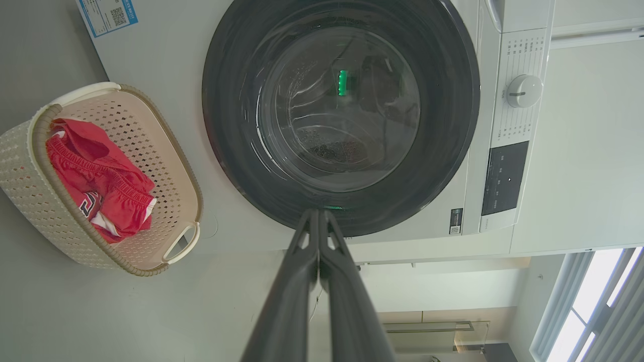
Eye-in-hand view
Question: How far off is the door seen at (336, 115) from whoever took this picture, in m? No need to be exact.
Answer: 0.48 m.

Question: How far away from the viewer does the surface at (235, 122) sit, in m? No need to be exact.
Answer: 0.45 m.

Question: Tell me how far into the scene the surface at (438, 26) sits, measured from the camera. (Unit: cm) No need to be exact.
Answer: 36 cm.

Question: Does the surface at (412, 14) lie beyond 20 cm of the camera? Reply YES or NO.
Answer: YES.

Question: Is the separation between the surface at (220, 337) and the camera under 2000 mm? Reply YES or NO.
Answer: YES.

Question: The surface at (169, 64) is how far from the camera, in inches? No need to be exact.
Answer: 17 in.

